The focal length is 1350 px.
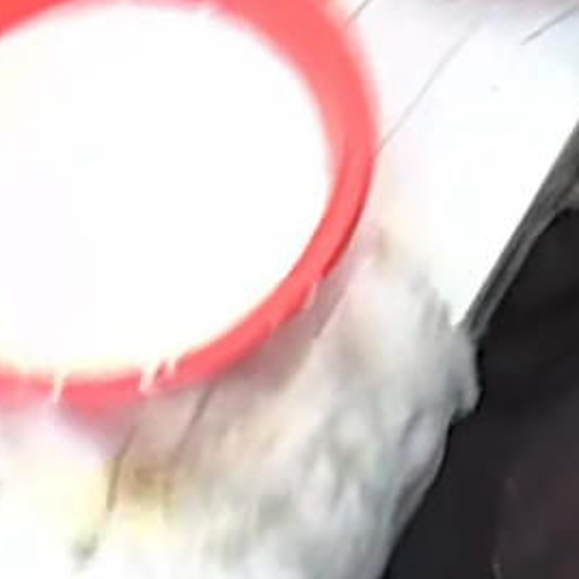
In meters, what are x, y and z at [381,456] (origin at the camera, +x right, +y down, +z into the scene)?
(0.034, 0.061, 0.502)

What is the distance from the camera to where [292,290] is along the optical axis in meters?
0.453

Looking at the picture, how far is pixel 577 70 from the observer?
0.553 metres

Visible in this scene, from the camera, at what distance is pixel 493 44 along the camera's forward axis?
1.845ft

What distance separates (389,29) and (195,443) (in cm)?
19.8

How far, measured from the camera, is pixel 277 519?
0.486 metres

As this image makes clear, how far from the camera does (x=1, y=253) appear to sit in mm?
506

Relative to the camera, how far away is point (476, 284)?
517mm

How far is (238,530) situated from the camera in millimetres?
483

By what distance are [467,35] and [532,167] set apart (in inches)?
2.71

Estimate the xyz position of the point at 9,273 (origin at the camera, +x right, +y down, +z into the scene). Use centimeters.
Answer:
(-10.4, -0.6, 50.7)

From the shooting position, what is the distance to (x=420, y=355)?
0.504 m

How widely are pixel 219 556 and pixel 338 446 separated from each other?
0.187ft

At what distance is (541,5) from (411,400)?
18.5 cm

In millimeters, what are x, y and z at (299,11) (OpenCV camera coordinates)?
(4, -112, 539)

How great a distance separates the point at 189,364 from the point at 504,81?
0.196m

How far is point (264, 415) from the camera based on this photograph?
493mm
